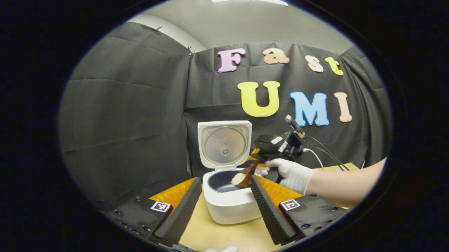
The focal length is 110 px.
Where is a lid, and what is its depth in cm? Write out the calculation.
Location: (223, 135)
Opposite edges: (198, 146), (250, 144)
Size in pixels = sqrt((250 - 198)^2 + (146 - 144)^2) = 52 px
Real size ≈ 25.3 cm
Distance = focal length * real size / size in pixels = 110 * 25.3 / 52 = 53.5 cm
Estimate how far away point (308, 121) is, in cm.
72.5
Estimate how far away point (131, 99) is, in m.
0.54
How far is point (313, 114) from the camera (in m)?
0.70
